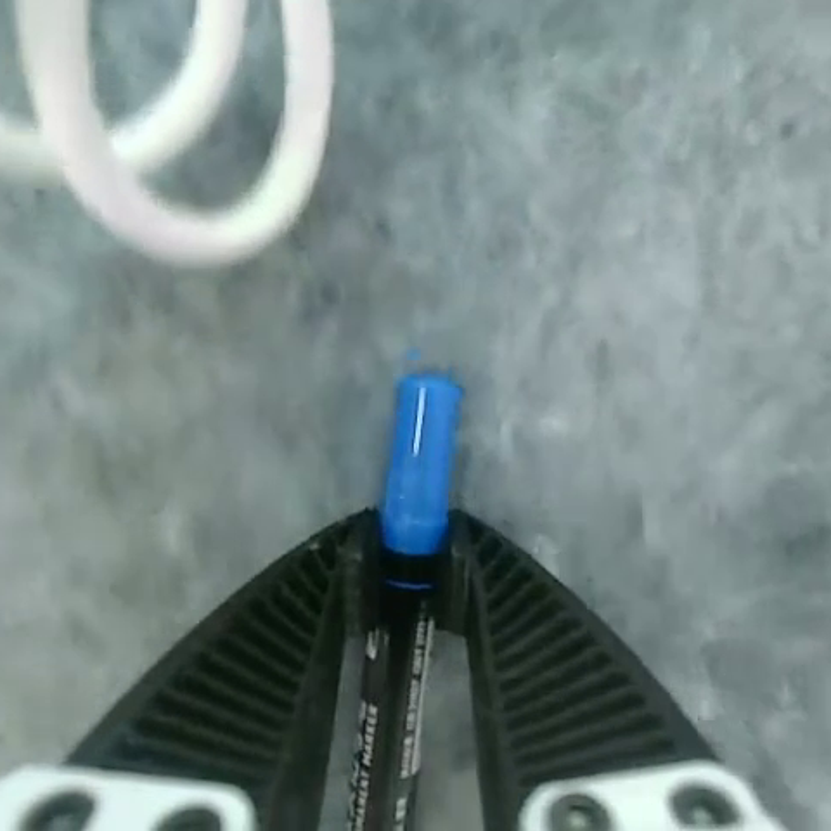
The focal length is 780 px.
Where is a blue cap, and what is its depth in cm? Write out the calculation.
Position in the image: (426, 407)
Endpoints: (409, 555), (431, 374)
Apparent span = √((431 − 409)² + (555 − 374)²) = 182 px
Real span ≈ 2.7 cm
Depth = focal length × real span ÷ apparent span = 780 × 2.7 ÷ 182 = 11.6 cm
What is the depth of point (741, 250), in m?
0.120
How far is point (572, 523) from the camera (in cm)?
12.5
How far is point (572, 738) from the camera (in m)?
0.087
